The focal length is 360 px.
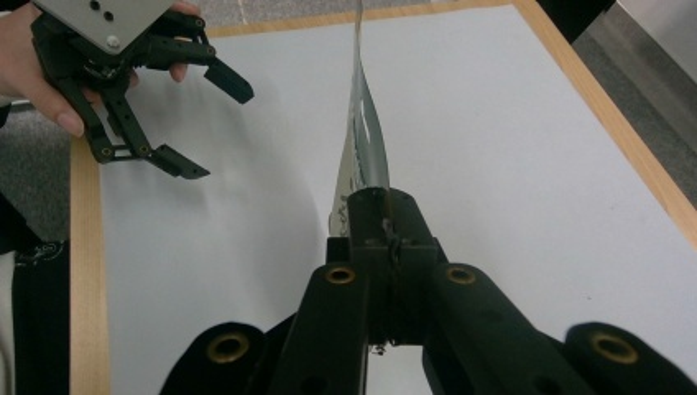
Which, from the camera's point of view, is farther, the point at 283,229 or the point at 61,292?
the point at 61,292

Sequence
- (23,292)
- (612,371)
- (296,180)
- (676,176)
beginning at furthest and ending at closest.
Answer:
(676,176) → (23,292) → (296,180) → (612,371)

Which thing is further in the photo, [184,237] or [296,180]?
[296,180]

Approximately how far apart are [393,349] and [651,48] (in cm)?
166.7

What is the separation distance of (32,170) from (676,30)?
82.53 inches

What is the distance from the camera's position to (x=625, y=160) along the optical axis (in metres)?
0.37

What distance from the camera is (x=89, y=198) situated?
0.29 m

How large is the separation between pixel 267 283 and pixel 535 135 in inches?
11.98

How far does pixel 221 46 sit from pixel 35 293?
303 millimetres

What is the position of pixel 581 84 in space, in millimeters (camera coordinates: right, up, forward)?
(274, 132, 417)

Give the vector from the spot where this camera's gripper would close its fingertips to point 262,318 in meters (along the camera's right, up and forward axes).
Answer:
(-0.073, -0.085, 0.156)

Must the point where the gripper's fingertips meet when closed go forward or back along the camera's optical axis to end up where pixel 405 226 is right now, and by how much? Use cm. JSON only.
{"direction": "back", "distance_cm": 2.1}

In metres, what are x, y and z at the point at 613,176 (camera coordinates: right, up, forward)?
(0.271, 0.020, 0.361)

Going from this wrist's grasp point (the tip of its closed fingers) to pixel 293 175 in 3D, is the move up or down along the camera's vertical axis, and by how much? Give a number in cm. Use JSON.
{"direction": "up", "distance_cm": 2.6}

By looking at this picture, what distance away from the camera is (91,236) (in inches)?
10.98

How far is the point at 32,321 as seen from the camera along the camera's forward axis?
32.6cm

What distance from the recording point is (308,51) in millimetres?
385

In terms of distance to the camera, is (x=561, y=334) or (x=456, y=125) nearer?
(x=561, y=334)

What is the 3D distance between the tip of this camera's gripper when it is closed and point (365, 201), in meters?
0.006

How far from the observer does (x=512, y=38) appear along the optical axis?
0.43 meters

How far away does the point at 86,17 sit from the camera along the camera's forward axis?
19.6cm

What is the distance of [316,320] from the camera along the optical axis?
0.06 m

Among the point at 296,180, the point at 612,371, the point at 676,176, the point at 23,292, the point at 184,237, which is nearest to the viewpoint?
the point at 612,371

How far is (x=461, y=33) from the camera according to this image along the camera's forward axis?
0.42 meters

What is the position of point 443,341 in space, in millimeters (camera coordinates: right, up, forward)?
(17, -26, 64)

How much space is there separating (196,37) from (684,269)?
1.555 ft

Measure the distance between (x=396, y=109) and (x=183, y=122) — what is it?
20.7 cm
